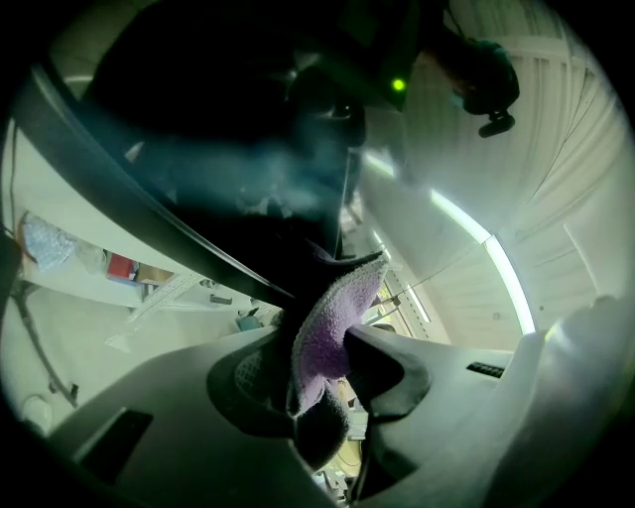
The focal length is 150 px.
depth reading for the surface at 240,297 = 1024 millimetres
